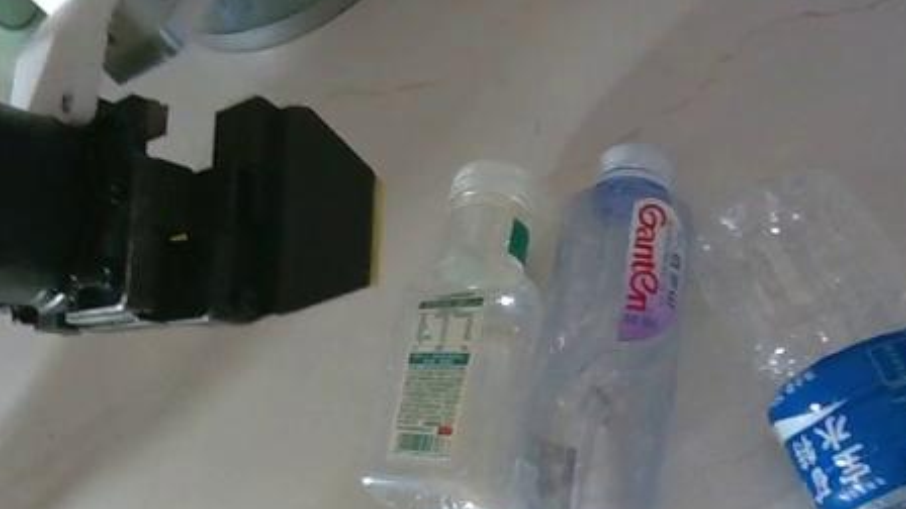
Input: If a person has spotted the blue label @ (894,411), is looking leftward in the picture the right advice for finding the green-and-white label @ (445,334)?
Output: yes
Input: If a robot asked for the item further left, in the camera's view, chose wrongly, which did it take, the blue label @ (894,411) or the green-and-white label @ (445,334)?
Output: the blue label
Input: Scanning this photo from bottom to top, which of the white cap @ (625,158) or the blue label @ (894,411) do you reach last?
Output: the white cap
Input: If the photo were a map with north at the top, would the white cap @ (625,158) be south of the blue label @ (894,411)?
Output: no
